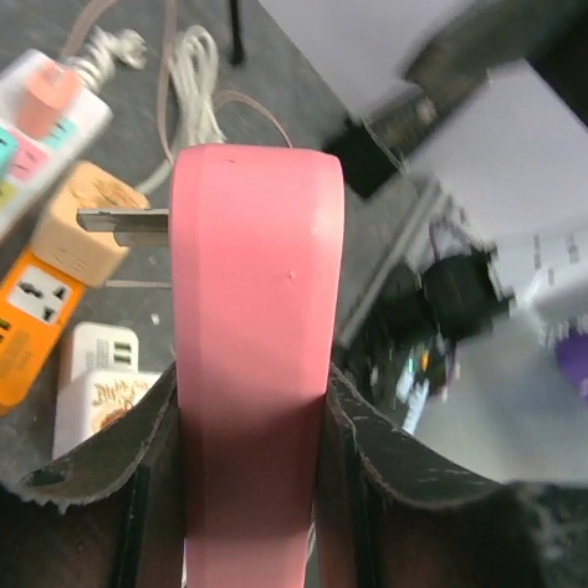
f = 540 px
With y pointing up, when moving the mouse from the orange socket strip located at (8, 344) to the plug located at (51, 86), is the vertical offset negative or positive? -> positive
Does dragging the plug rightward take it away from the middle of the image? -> no
